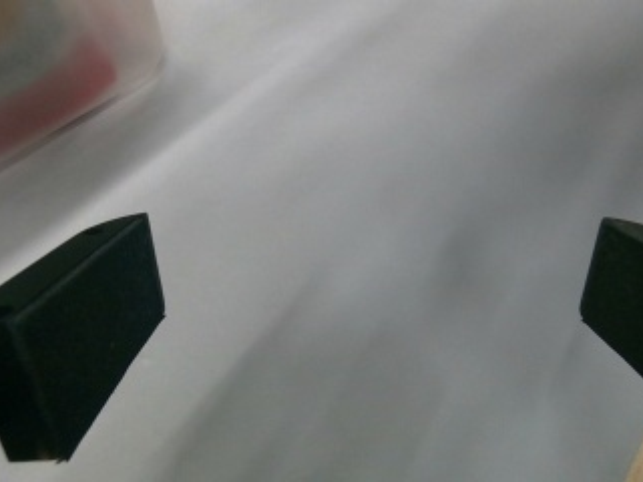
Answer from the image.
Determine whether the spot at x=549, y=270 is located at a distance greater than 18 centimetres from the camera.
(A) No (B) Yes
A
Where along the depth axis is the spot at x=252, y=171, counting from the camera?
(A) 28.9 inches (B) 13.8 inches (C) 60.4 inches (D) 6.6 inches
D
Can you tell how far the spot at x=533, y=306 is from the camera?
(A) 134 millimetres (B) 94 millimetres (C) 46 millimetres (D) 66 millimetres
A
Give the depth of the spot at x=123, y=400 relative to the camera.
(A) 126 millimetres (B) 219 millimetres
A
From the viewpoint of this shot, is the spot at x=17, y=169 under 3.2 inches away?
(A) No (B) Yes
A
